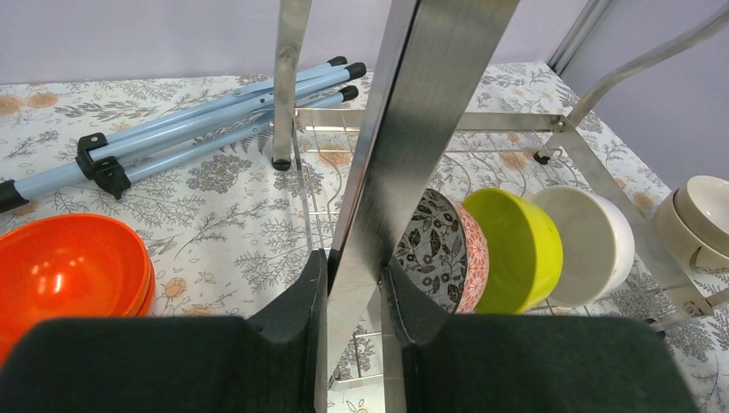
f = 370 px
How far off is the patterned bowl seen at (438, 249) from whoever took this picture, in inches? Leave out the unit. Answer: 10.4
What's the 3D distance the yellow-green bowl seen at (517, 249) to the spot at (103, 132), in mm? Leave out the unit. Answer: 463
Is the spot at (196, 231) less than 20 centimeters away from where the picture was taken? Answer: No.
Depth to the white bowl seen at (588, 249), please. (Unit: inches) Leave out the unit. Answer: 11.9
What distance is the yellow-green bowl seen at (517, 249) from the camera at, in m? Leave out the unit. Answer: 0.278
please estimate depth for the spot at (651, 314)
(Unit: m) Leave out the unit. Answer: 0.421
